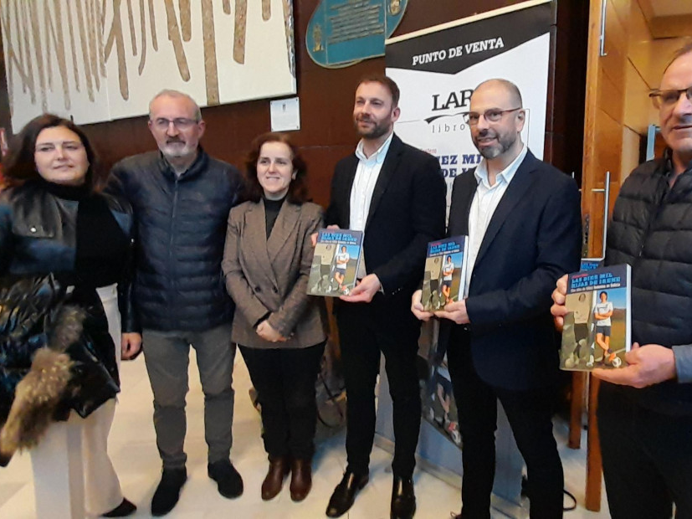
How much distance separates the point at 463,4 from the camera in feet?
7.48

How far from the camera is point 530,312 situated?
1.39 meters

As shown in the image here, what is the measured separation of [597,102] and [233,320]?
1.59m

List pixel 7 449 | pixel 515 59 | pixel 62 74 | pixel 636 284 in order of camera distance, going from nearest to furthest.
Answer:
pixel 636 284, pixel 7 449, pixel 515 59, pixel 62 74

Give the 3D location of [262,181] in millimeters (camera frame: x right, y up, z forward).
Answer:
(-319, 300, 1893)

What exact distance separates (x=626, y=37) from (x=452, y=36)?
0.93 m

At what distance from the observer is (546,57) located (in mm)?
1754

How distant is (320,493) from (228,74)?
293 cm

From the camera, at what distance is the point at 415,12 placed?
98.1 inches

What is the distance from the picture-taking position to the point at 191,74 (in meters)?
3.95

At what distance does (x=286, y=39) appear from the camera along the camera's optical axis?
3230 mm

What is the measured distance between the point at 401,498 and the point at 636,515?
3.05ft

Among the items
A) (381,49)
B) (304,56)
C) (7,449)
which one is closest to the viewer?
(7,449)

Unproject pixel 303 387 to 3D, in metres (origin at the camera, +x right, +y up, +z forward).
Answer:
(-0.18, -0.53, 2.04)

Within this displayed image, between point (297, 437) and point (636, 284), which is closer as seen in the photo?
point (636, 284)

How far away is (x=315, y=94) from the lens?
3.19 m

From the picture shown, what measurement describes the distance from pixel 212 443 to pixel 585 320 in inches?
66.4

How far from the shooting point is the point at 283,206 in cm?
192

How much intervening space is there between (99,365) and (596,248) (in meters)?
1.90

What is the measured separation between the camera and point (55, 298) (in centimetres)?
148

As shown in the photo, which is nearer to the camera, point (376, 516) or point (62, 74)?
point (376, 516)

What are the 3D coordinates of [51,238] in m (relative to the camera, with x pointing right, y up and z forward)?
(-0.93, 0.06, 1.58)

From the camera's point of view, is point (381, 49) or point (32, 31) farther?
point (32, 31)
